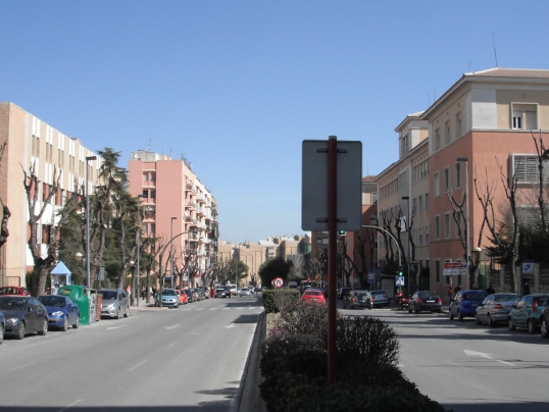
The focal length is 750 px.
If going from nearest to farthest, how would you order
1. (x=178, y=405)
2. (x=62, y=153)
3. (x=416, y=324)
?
(x=178, y=405)
(x=416, y=324)
(x=62, y=153)

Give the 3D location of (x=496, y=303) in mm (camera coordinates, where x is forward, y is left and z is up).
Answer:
(33539, -9957, -4371)

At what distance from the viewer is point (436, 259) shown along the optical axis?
219ft

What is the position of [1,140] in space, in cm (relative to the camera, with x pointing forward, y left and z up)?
(5132, 1834, 442)

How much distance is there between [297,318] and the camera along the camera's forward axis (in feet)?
53.1

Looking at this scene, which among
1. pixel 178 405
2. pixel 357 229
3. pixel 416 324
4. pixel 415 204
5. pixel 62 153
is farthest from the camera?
pixel 415 204

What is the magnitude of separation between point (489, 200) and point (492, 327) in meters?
17.3

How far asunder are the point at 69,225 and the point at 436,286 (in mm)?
32235

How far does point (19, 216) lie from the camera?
176ft

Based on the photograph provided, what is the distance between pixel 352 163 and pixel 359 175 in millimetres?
138

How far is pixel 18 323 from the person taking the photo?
86.5 feet

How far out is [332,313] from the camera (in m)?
7.18

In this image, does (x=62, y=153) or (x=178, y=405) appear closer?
(x=178, y=405)

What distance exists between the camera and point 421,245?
73036mm

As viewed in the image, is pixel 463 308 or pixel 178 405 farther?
pixel 463 308

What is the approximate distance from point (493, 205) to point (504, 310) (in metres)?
24.7

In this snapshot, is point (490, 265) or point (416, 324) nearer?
point (416, 324)

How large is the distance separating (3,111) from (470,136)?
33.3 m

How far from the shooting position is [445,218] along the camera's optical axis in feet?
210

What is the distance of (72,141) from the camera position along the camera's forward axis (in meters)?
66.1

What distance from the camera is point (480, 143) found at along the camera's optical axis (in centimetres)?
5603

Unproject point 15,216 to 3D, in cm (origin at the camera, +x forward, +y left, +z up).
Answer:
(5316, 1803, -75)

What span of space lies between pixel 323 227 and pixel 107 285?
70.0 meters
